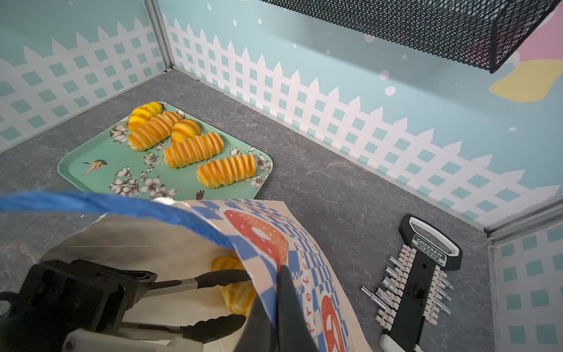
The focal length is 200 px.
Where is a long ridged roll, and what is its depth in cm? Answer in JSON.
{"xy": [198, 148], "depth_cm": 50.2}
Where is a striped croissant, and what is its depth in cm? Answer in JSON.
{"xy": [155, 131], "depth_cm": 52.5}
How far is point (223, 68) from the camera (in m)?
0.698
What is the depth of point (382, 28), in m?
0.266
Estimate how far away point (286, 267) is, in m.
0.091
